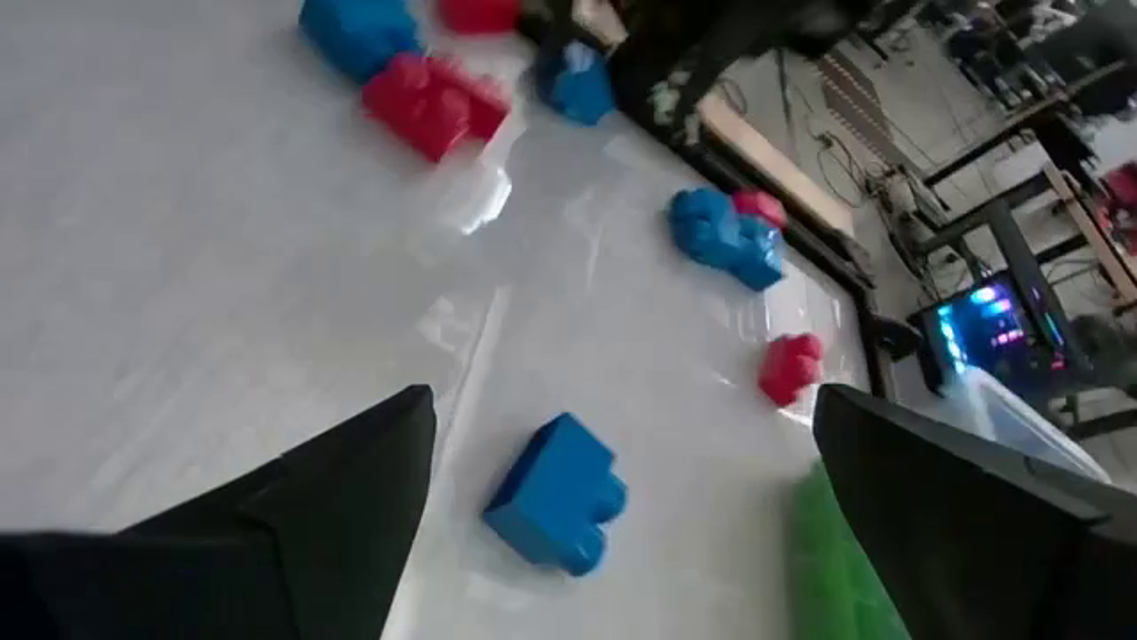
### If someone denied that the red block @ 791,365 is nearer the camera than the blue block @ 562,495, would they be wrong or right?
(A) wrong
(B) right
B

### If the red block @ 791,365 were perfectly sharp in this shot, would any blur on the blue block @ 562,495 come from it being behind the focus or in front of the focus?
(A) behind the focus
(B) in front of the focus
B

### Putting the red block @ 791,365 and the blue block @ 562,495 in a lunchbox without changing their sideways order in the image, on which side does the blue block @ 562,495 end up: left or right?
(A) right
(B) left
B

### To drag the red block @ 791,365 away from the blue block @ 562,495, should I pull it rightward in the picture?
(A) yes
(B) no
A

